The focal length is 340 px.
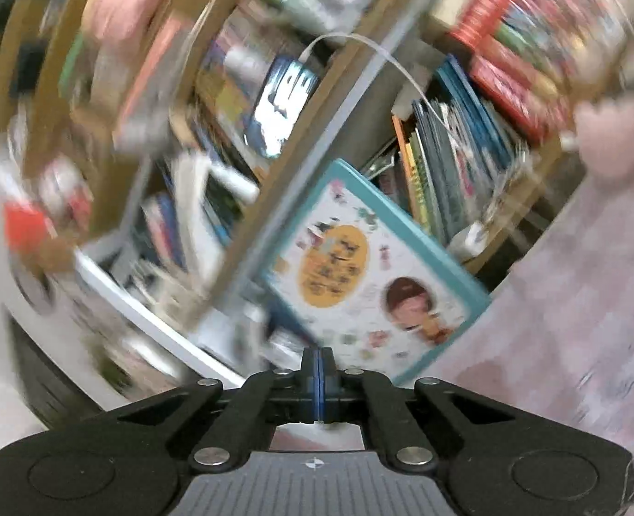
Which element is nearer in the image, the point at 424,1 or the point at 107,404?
the point at 424,1

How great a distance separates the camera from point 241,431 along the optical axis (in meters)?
0.062

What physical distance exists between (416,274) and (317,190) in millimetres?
176

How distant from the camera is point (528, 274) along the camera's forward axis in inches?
12.77

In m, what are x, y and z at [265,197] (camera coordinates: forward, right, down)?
(0.457, -0.069, -0.082)

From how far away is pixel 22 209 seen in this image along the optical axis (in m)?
0.523

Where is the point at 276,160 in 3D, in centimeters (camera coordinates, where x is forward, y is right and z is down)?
(43.0, -5.2, -12.6)

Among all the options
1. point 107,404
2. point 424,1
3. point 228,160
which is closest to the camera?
point 424,1

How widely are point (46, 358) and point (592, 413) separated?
6.631 feet

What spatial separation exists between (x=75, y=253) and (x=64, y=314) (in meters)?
0.814

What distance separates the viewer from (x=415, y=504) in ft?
0.135

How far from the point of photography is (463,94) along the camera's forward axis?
0.406m

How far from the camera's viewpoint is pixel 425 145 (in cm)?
44.1

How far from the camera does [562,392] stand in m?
0.192

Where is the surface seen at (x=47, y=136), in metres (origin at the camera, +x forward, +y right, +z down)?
(0.581, -0.621, -0.290)

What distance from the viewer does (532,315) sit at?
0.930 ft

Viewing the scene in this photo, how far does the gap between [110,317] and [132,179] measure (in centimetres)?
41.1

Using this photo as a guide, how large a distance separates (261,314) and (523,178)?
465 mm

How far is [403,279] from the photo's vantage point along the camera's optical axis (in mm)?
430

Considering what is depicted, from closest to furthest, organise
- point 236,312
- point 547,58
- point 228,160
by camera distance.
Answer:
point 547,58
point 228,160
point 236,312

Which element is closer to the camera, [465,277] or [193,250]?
[465,277]

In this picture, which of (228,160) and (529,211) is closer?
(529,211)

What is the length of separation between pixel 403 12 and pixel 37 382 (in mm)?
2359
